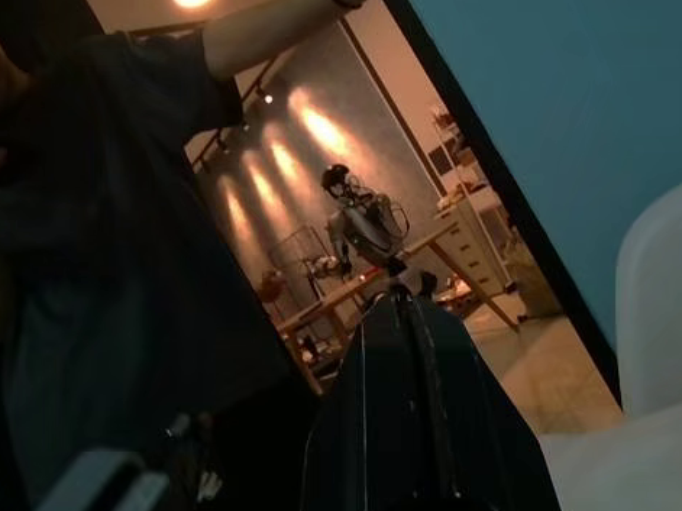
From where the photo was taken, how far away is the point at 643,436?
26.9 centimetres

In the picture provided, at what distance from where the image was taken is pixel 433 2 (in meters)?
0.534

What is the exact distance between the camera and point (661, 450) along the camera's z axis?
0.836 feet

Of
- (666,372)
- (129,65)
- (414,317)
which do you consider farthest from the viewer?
(129,65)

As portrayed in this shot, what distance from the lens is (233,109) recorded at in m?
0.855

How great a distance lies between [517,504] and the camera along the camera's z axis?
6.6 cm

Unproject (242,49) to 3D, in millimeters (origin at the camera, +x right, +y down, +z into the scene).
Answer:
(-131, -274, 773)

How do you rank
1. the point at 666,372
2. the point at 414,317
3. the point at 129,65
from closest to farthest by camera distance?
the point at 414,317, the point at 666,372, the point at 129,65

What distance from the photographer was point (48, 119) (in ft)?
2.736

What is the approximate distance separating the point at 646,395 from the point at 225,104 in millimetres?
664

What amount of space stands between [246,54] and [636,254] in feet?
1.850

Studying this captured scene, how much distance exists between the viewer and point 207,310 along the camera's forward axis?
878mm

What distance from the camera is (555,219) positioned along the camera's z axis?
1.729 feet

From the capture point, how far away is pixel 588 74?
46.1cm

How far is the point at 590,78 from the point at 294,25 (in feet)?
1.275

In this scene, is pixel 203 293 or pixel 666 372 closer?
pixel 666 372

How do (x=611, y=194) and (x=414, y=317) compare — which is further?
(x=611, y=194)

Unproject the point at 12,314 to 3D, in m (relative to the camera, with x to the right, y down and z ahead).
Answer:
(-0.484, 0.087, 0.876)

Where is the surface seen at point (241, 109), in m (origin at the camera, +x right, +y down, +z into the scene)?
(-0.147, -0.217, 0.863)

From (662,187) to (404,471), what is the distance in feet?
1.522

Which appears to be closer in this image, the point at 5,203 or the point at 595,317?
the point at 595,317

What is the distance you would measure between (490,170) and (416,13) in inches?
6.52
